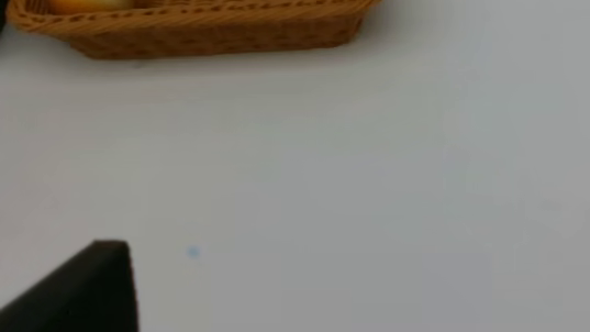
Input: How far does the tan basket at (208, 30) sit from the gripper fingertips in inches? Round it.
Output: Approx. 16 inches.
